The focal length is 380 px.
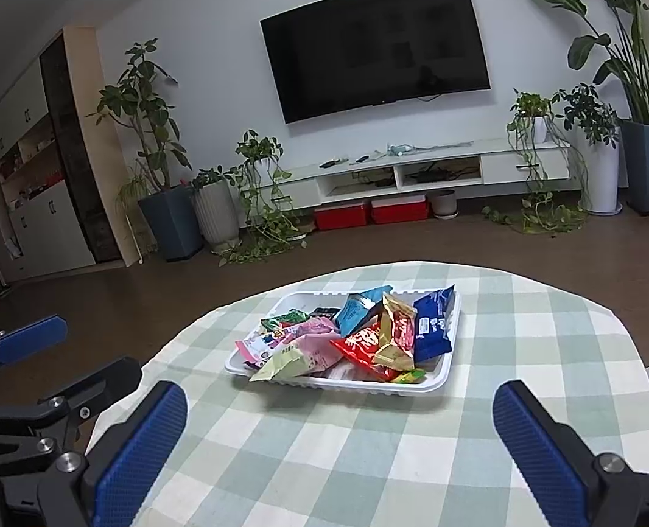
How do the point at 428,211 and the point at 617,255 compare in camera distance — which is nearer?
the point at 617,255

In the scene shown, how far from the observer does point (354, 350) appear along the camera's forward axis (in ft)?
1.323

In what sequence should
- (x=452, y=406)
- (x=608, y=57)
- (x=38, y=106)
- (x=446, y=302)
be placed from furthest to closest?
1. (x=38, y=106)
2. (x=608, y=57)
3. (x=446, y=302)
4. (x=452, y=406)

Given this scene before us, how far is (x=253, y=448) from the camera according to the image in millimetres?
351

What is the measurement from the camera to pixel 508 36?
5.724ft

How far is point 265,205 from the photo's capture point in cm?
226.0

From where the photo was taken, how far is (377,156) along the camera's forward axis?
2233mm

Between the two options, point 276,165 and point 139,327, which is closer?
point 139,327

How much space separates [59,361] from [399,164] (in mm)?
2265

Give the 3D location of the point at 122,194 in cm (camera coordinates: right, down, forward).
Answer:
(-167.8, -58.4, 274.5)

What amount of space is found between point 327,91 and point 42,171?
10.030 feet

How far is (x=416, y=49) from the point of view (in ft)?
6.362

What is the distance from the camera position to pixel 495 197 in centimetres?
212.7

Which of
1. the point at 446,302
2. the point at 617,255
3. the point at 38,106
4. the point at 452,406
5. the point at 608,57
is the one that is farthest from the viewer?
the point at 38,106

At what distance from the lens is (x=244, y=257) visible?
7.650 feet

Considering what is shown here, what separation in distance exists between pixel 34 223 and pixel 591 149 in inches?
197.89

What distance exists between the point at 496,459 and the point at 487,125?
7.249 feet

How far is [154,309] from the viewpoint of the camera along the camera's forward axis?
6.553ft

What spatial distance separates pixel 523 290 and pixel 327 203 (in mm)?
1929

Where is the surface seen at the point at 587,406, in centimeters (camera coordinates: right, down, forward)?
(25.7, 13.8, 27.9)

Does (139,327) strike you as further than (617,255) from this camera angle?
Yes

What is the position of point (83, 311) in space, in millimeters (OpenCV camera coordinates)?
(-1746, 331, 2279)

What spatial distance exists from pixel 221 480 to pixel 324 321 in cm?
23.2
